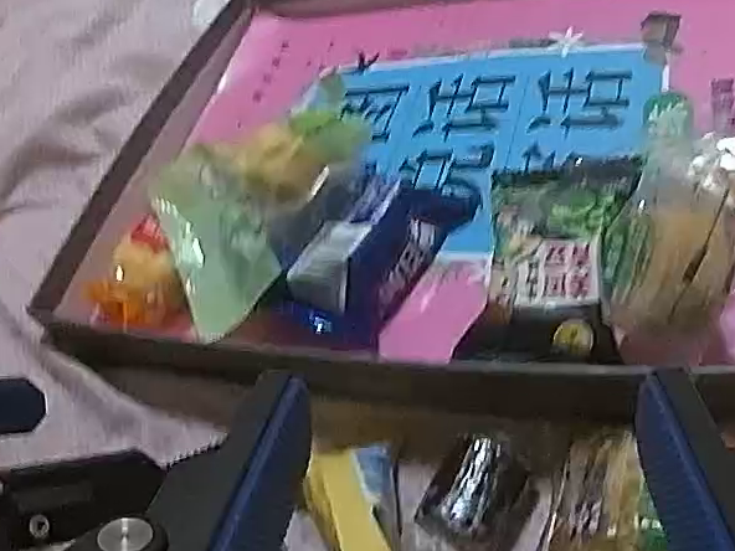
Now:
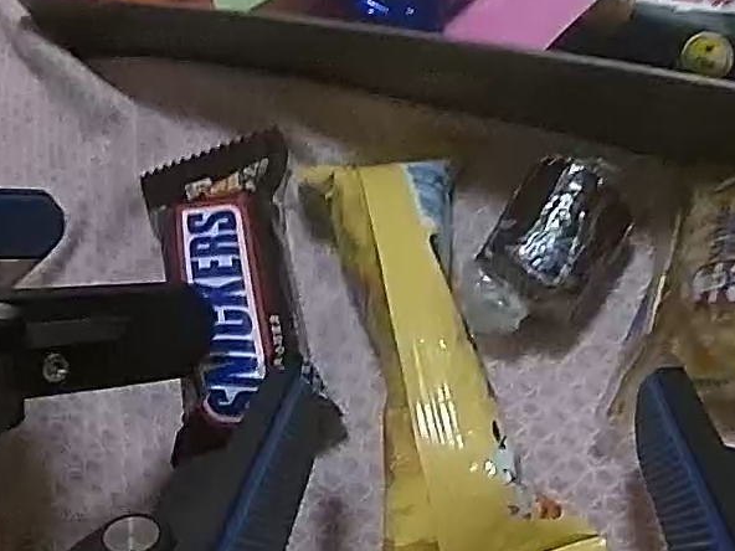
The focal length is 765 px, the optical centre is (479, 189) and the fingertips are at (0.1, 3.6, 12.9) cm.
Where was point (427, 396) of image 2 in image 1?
out of view
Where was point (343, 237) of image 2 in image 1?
[312, 509]
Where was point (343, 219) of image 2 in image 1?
[310, 496]
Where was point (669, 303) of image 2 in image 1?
[558, 534]
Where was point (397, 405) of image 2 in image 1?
out of view
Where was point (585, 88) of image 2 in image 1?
[483, 381]
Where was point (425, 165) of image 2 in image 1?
[369, 450]
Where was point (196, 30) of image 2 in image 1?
[187, 352]
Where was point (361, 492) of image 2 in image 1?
out of view
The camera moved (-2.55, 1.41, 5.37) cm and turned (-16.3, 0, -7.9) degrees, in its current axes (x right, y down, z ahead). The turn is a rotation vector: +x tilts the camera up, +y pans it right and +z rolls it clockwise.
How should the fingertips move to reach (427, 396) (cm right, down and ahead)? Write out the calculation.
Same point in image 1: out of view, so can't triangulate
Depth by eye ≈ 12.4 cm
Right of the camera = (x − centre x) × depth / focal length = (427 − 479) × 12.4 / 765 = -0.8 cm
Down from the camera = (y − centre y) × depth / focal length = (396 − 189) × 12.4 / 765 = 3.4 cm
From the fingertips = (right, down, depth) − fingertips = (-0.8, 3.4, 12.4) − (0.1, 3.6, 12.9) = (-0.9, -0.2, -0.5) cm
Is that point where the fingertips would close? yes
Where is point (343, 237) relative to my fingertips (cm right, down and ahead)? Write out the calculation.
Same point in image 1: (312, 509)
Lens distortion: too large to triangulate
Depth by eye ≈ 16.1 cm
Right of the camera = (x − centre x) × depth / focal length = (343 − 479) × 16.1 / 765 = -2.9 cm
Down from the camera = (y − centre y) × depth / focal length = (237 − 189) × 16.1 / 765 = 1.0 cm
From the fingertips = (right, down, depth) − fingertips = (-2.9, 1.0, 16.1) − (0.1, 3.6, 12.9) = (-3.0, -2.6, 3.2) cm
Is that point where the fingertips would close? no
